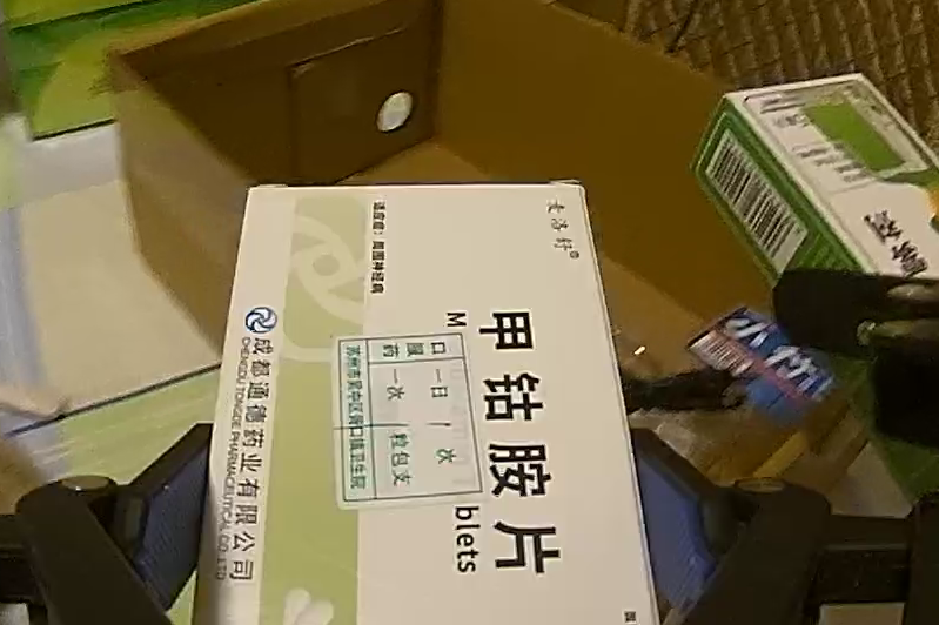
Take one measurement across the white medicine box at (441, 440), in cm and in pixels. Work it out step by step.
True size ≈ 6.6 cm
Edge pixels: (214, 432), (630, 448)
Size in pixels = √((630 - 214)² + (448 - 432)²) = 416 px
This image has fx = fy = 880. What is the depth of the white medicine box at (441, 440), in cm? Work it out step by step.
Distance = focal length × true size / size in pixels = 880 × 6.6 / 416 = 14.0 cm
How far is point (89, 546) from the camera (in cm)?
8.2
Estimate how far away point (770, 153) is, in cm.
21.3
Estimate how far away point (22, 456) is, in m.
0.34
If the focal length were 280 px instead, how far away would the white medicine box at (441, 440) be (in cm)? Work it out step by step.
Distance = focal length × true size / size in pixels = 280 × 6.6 / 416 = 4.4 cm
